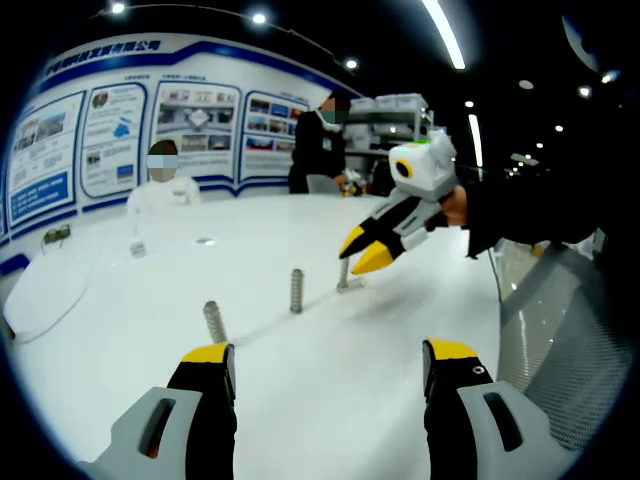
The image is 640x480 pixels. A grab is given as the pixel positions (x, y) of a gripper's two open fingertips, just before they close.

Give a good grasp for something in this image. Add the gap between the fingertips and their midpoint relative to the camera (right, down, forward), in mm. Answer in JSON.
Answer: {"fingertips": [[276, 290], [317, 295]], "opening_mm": 51, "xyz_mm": [-34, 58, 252]}

